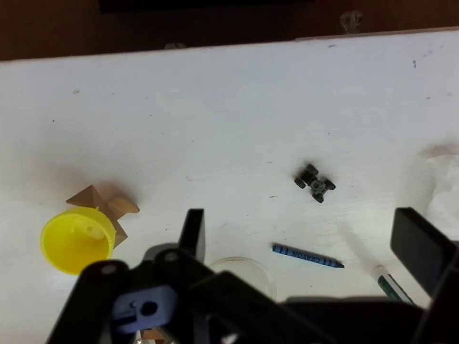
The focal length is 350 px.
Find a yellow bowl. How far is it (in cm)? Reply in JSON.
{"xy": [78, 234], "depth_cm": 32.1}
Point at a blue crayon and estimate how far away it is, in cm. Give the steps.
Position in the image: (280, 249)
Endpoints: (272, 247), (343, 265)
Span in the image = sqrt((343 - 272)^2 + (265 - 247)^2) = 73 px
Actual span ≈ 8.6 cm
Depth = focal length * actual span / span in the image = 350 * 8.6 / 73 = 41.2 cm
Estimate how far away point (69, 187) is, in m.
0.360
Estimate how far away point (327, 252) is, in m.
0.394
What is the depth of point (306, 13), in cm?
112.4
